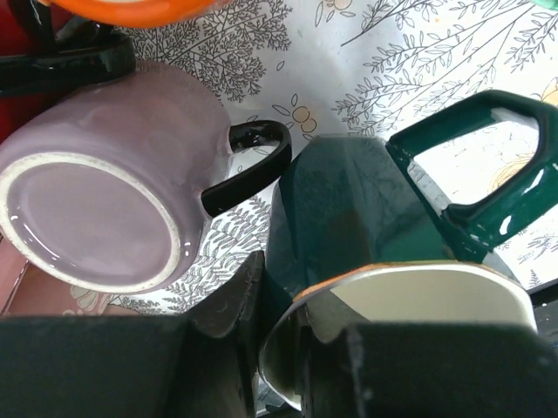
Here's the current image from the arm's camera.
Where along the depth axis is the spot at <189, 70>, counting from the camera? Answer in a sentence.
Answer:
Its depth is about 18 centimetres.
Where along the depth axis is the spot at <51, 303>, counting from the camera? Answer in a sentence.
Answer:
Its depth is about 18 centimetres.
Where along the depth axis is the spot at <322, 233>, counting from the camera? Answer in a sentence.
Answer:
Its depth is about 10 centimetres.
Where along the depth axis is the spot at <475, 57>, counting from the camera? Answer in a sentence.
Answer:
Its depth is about 17 centimetres.
